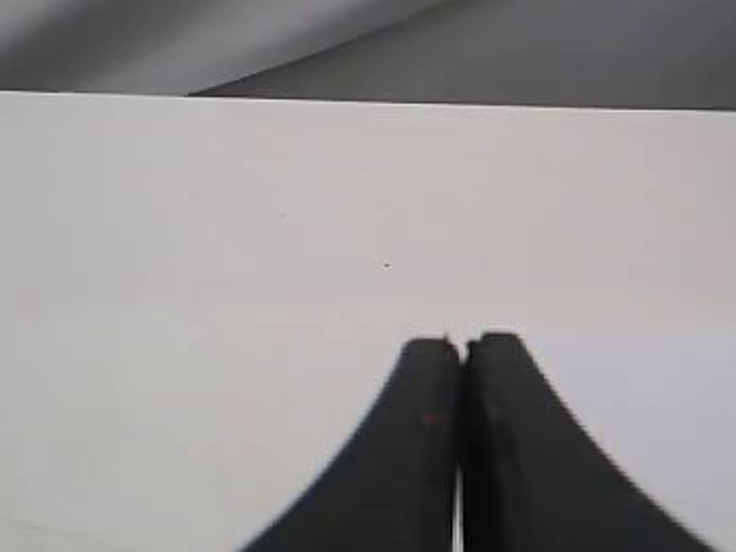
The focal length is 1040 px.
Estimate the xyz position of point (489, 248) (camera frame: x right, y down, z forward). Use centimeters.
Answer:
(6.6, -1.5, 56.6)

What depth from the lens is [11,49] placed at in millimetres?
931

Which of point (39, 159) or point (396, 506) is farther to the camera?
point (39, 159)

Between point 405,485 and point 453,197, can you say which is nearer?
point 405,485

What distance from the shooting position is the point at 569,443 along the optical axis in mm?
92

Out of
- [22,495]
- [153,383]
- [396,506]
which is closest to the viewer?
[396,506]

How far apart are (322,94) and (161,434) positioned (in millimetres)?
671

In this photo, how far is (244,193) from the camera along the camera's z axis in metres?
0.603

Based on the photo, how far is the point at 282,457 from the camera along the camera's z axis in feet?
1.375

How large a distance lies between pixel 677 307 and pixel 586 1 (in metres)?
0.594

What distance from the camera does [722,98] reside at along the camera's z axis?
3.689 ft

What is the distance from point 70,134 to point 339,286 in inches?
9.01

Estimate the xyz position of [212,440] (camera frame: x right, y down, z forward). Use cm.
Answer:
(-6.0, 6.4, 42.5)

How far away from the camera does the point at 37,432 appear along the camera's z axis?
42.6 centimetres

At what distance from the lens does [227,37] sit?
38.72 inches

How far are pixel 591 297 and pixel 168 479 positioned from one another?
0.234m

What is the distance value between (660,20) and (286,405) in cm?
77.4

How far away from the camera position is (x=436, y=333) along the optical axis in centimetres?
49.6

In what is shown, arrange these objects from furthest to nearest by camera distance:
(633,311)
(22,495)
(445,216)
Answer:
1. (445,216)
2. (633,311)
3. (22,495)

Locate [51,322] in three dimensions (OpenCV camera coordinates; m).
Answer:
(-0.141, 0.020, 0.488)

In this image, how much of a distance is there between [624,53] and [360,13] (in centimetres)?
29.3

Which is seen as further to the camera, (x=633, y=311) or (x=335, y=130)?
(x=335, y=130)

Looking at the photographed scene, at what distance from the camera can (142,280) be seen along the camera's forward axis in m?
0.521
